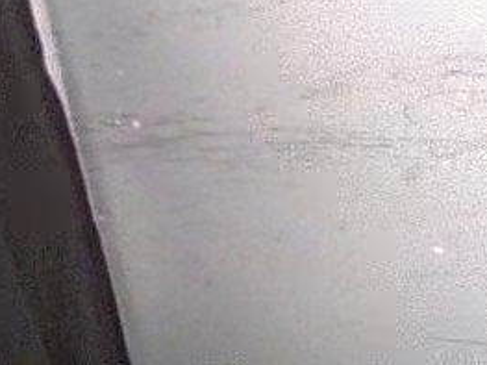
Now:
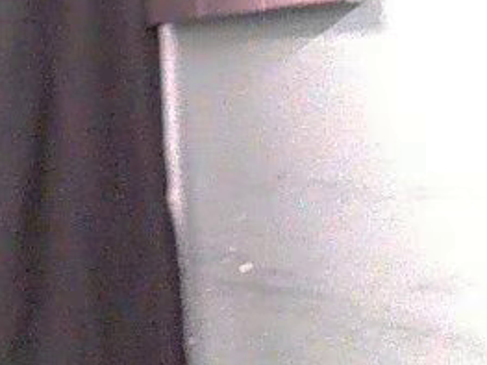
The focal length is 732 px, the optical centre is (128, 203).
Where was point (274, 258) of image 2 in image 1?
[162, 106]
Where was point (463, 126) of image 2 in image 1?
out of view
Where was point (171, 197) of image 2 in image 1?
[48, 70]
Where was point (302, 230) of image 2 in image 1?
[184, 67]
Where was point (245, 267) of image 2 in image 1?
[136, 125]
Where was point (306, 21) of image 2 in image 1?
out of view
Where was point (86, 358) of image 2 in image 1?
out of view
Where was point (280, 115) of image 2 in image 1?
out of view
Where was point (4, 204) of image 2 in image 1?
out of view
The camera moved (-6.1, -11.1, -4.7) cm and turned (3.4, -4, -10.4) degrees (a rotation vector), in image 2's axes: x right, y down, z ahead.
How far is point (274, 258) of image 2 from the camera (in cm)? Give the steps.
Same point in image 1: (162, 106)
Lens distortion: small
With the camera's turn undone = (162, 106) rotated by (-3.4, 4, 10.4) degrees = (226, 162)
Parallax in y = 162 - 258 = -96 px
Pixels from centre = 162 - 203 = -41 px
Depth = (focal length × move down - pixels from centre × move ahead) / parallax = (732 × (-11.1) - (-41) × (-4.7)) / (-96) = (-8125.2 - 192.7) / (-96) = -8317.9 / (-96) = 86.6 cm
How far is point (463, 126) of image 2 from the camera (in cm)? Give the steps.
Same point in image 1: out of view, so can't triangulate
Depth by eye ≈ 67.6 cm
